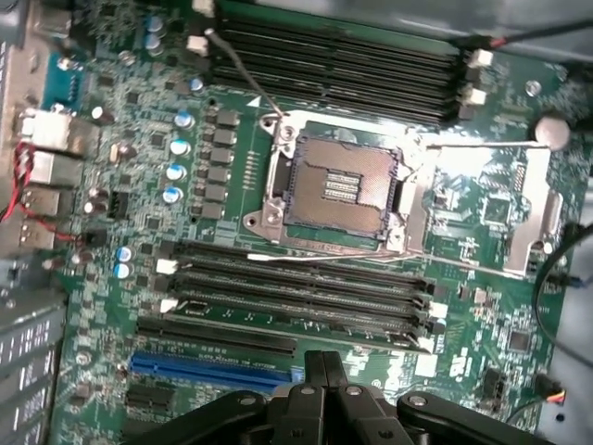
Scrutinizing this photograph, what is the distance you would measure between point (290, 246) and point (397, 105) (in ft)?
0.326

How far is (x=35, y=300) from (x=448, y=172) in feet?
0.779

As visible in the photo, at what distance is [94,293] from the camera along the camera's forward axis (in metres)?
0.207

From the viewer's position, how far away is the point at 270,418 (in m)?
0.100

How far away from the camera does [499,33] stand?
7.51 inches

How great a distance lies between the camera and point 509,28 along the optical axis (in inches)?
7.28

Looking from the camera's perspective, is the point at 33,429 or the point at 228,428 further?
the point at 33,429

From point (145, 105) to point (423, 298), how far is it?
188mm

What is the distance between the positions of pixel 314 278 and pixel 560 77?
0.601ft

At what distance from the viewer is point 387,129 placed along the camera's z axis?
0.207 meters

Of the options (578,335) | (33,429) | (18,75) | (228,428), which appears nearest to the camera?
(228,428)

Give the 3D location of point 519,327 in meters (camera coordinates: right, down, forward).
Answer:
(0.134, 0.060, 0.216)

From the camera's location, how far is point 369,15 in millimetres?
197

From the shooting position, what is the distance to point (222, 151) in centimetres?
19.8

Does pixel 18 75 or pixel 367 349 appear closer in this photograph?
pixel 18 75

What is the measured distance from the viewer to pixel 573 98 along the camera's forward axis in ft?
0.685

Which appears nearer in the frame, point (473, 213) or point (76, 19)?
point (76, 19)

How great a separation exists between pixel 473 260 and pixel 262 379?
0.456 feet

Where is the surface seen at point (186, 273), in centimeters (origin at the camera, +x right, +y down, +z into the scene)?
(-6.0, 2.6, 20.1)

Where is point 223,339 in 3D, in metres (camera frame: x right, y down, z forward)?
(-0.040, 0.062, 0.201)

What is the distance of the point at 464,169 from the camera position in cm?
21.0

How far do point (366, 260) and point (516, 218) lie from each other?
0.092 meters

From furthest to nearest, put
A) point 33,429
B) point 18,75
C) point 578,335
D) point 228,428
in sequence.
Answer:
point 578,335
point 33,429
point 18,75
point 228,428
